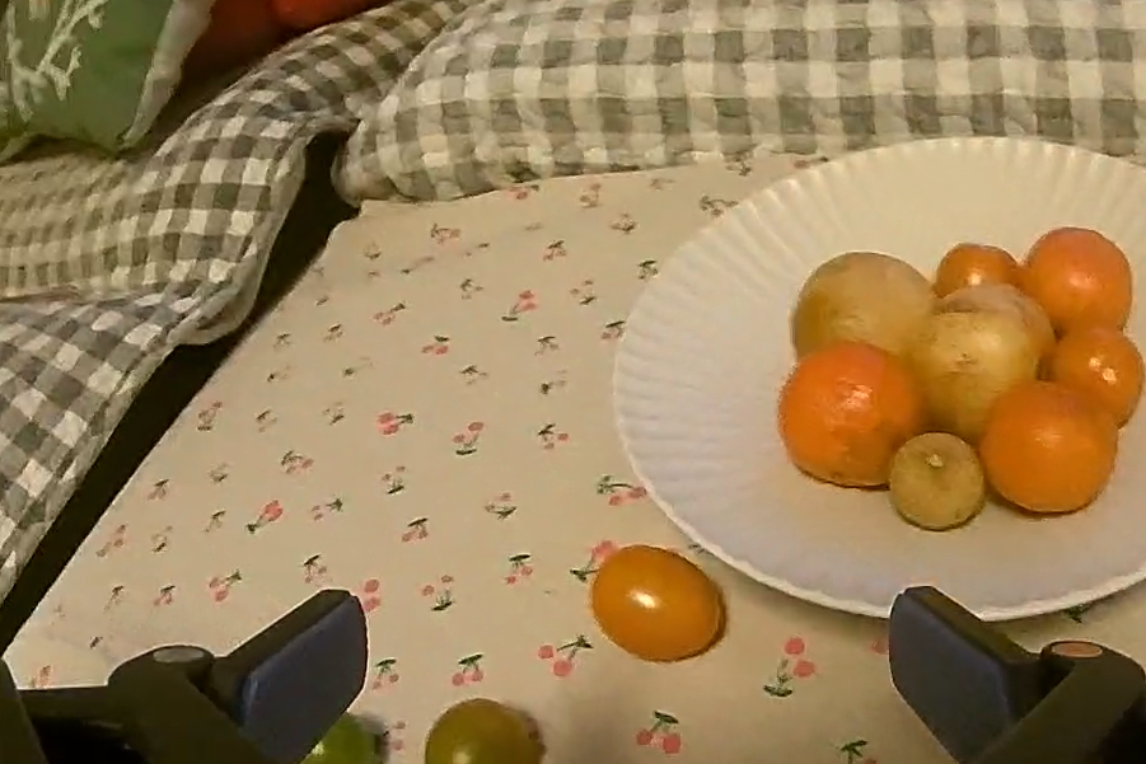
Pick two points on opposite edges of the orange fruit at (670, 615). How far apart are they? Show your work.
True size ≈ 3.9 cm
Edge pixels: (599, 564), (713, 646)
Size in the image = sqrt((713 - 599)^2 + (646 - 564)^2) = 140 px
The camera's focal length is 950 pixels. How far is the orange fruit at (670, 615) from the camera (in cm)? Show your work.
Depth = focal length * true size / size in the image = 950 * 3.9 / 140 = 26.5 cm
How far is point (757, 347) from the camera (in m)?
0.314
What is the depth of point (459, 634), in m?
0.291
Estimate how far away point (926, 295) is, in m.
0.282
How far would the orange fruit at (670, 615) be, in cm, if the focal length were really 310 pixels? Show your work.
Depth = focal length * true size / size in the image = 310 * 3.9 / 140 = 8.6 cm
